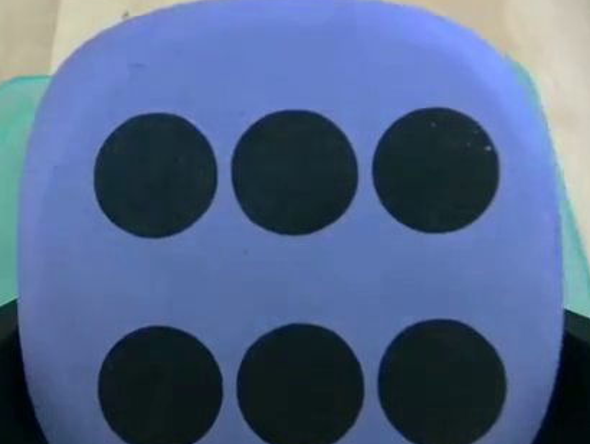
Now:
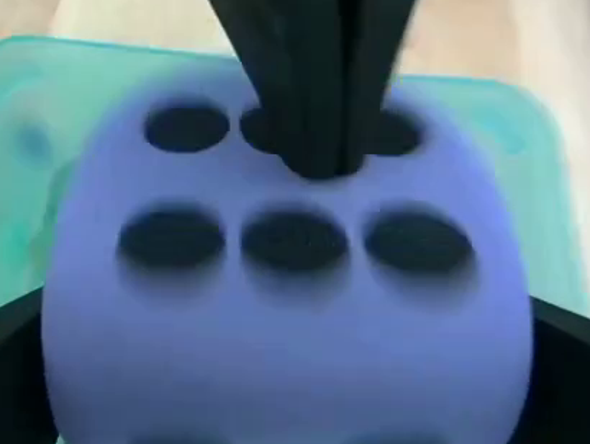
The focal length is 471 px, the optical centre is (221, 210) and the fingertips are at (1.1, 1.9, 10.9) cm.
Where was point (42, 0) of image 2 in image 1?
[39, 39]
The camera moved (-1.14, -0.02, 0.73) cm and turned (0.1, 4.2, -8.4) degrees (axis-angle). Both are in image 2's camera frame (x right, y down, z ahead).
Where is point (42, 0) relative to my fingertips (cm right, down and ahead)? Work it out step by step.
Match in image 1: (39, 39)
Lens distortion: small
With the camera's turn undone = (39, 39) rotated by (-0.1, -4.2, 8.4) degrees = (26, 7)
Disparity in x = 26 - 42 = -16 px
Pixels from centre = 26 - 221 = -195 px
Depth = (focal length * move right - pixels from centre * move ahead) / disparity = (471 * (-1.14) - (-195) * 0.73) / (-16) = (-536.94 - (-142.35)) / (-16) = -394.59 / (-16) = 24.7 cm
Right of the camera = (x - centre x) * depth / focal length = (42 - 221) * 24.7 / 471 = -9.4 cm
Down from the camera = (y - centre y) * depth / focal length = (0 - 210) * 24.7 / 471 = -11.0 cm
Offset = (right, down, depth) - fingertips = (-9.4, -11.0, 24.7) - (1.1, 1.9, 10.9) = (-10.5, -12.9, 13.8) cm
If I closed now, would that point be between the fingertips? no
